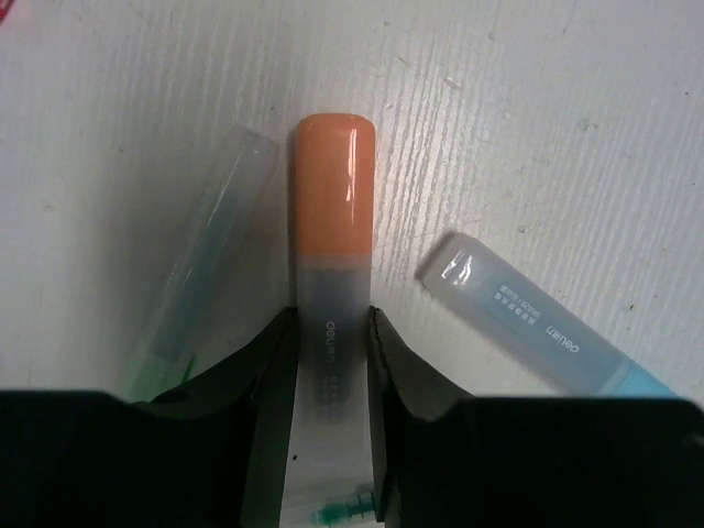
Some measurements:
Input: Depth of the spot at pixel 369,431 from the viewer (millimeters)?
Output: 157 mm.
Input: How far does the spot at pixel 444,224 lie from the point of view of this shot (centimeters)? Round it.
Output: 15 cm.
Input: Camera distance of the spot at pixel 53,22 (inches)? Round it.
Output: 5 in.
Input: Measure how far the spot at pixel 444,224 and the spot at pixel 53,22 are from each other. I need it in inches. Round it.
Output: 5 in.
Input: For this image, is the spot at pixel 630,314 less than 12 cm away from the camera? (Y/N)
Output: N.
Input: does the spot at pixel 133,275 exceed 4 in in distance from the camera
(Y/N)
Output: Y.
